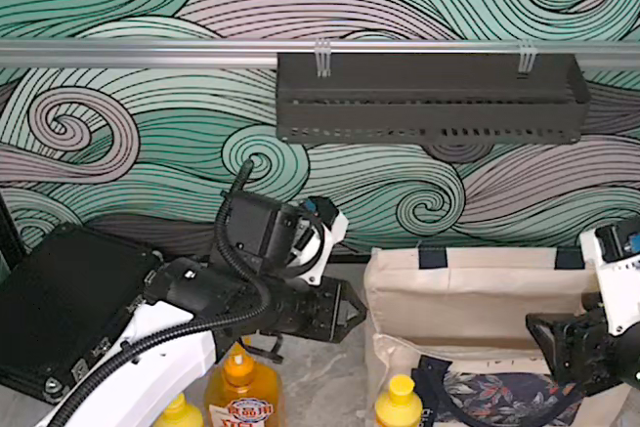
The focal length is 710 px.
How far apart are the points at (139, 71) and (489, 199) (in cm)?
59.0
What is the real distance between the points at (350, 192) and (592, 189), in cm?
39.9
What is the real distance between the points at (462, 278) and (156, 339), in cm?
51.5
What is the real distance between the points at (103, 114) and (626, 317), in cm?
81.4
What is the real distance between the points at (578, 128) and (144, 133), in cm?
63.3
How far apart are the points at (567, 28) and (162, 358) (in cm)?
75.5
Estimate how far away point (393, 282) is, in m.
0.922
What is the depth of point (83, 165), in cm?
113.2
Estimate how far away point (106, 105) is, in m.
1.055
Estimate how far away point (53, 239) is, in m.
1.203
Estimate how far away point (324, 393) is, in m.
1.064
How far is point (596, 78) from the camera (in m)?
1.022
